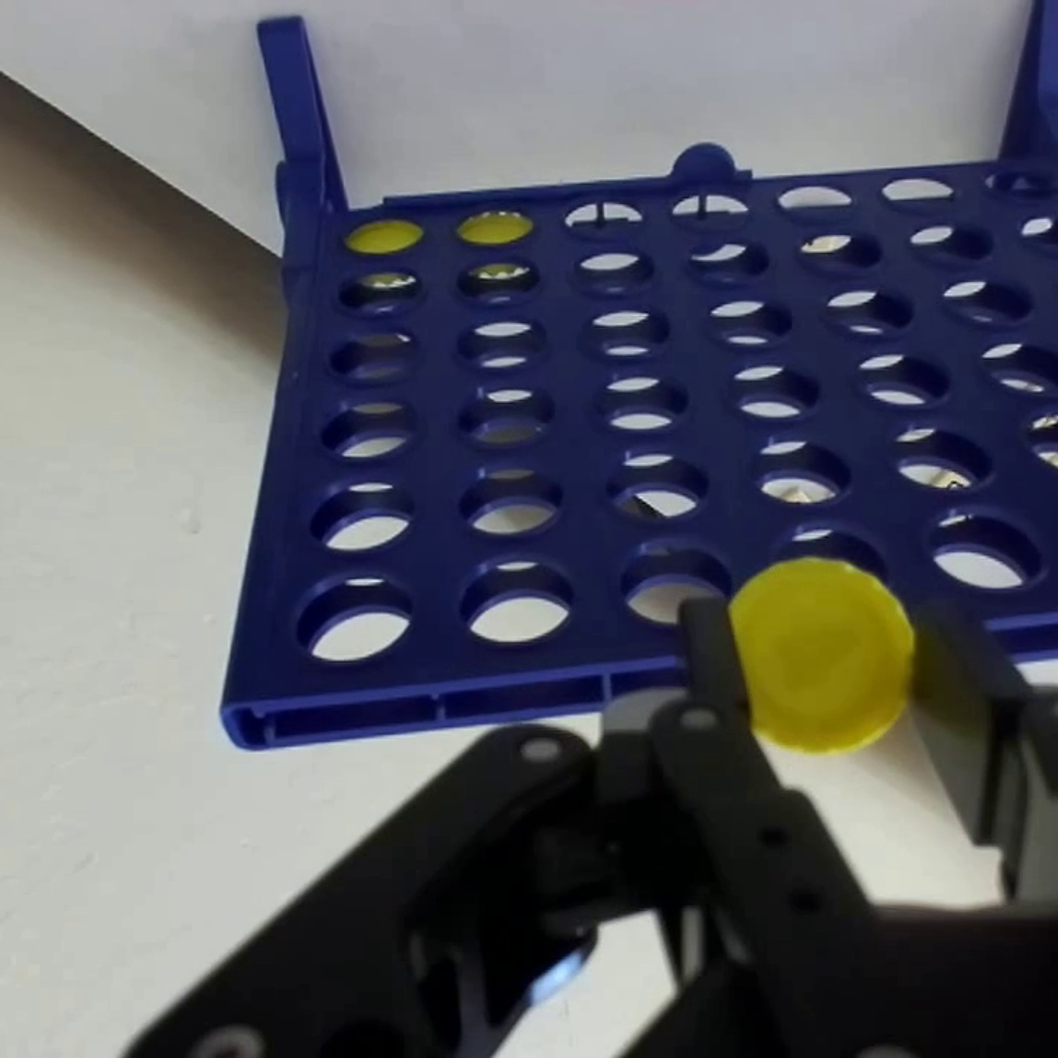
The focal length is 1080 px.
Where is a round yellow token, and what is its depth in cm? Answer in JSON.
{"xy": [819, 657], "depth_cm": 16.1}
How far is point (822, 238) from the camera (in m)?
0.318
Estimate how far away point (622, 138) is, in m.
0.396
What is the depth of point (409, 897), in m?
0.096
